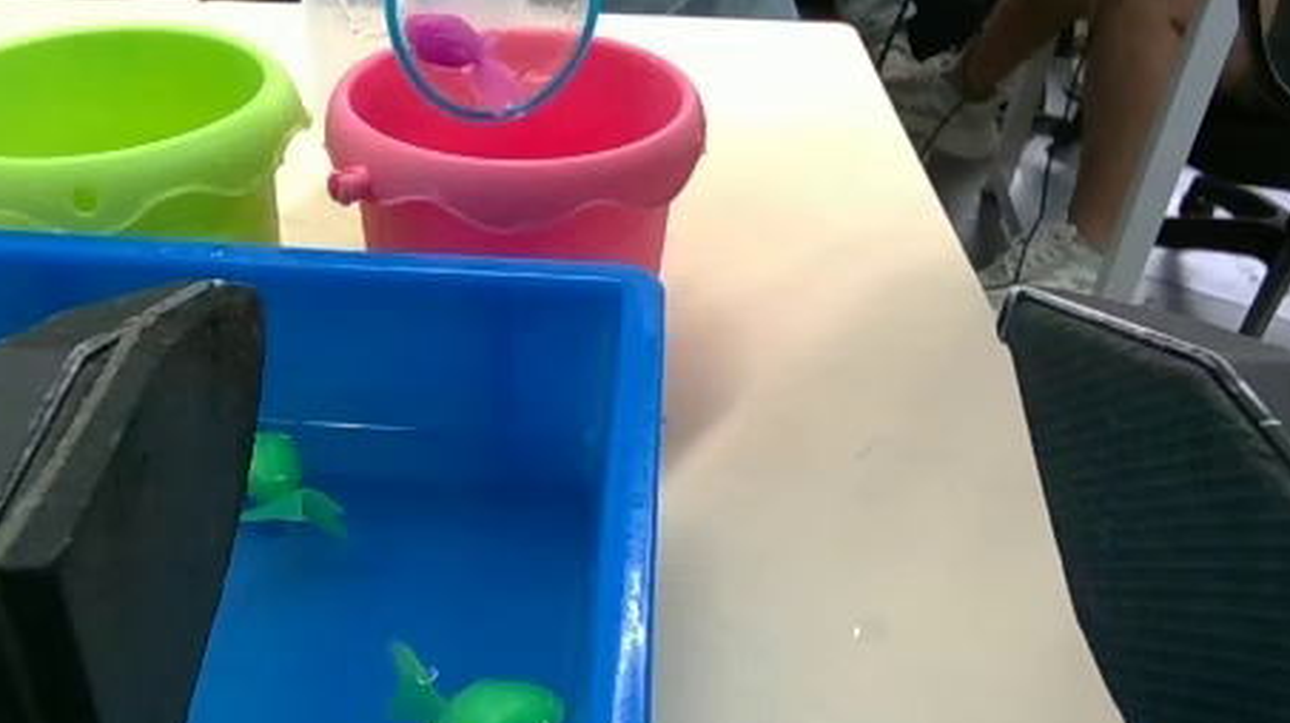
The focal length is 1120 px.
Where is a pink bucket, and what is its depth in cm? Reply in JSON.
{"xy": [570, 180], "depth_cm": 29.6}
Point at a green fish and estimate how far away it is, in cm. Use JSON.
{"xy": [502, 721], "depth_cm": 23.0}
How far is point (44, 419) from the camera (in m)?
0.066
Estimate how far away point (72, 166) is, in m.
0.291
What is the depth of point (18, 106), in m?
0.358
